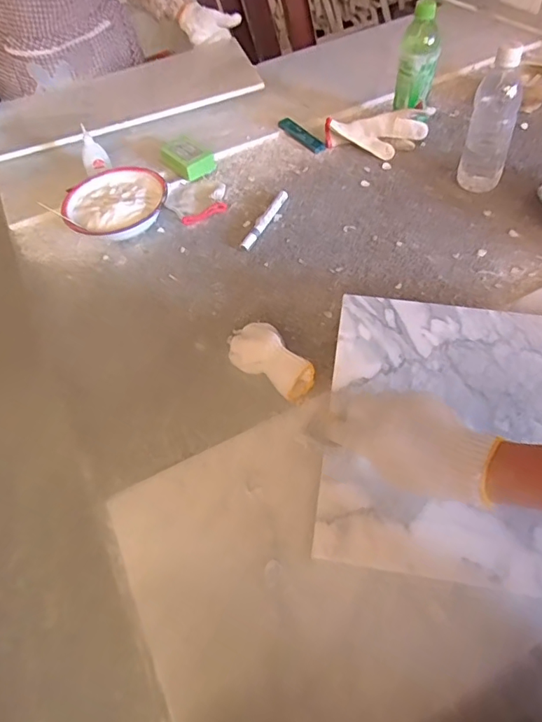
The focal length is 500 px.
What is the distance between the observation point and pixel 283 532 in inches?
18.85

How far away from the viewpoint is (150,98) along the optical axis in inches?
41.56

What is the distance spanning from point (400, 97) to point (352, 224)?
25.9 centimetres

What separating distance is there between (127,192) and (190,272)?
0.190 metres

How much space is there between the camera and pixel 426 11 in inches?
29.78

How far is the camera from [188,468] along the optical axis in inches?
20.99

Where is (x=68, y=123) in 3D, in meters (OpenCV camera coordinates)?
(-0.412, -0.485, 1.013)

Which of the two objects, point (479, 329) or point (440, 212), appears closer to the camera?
point (479, 329)

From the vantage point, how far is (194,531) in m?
0.489

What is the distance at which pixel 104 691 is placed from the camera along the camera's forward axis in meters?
1.070

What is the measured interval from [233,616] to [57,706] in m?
0.895

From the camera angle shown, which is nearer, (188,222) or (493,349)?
(493,349)

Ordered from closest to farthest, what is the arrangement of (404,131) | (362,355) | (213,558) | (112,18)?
(213,558), (362,355), (404,131), (112,18)

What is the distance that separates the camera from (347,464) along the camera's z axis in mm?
482

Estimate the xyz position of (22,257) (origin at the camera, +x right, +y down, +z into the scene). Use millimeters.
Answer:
(-387, -161, 774)

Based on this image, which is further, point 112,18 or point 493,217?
point 112,18

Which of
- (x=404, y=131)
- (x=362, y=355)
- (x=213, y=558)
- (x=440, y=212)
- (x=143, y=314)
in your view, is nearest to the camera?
(x=213, y=558)

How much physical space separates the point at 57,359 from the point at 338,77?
0.823 metres

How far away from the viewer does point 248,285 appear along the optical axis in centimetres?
70.2

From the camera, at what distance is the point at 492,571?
43.8 centimetres

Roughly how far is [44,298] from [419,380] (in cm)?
54.1

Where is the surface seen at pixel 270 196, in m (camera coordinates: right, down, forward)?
(-0.001, -0.272, 0.823)

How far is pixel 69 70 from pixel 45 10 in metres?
0.118
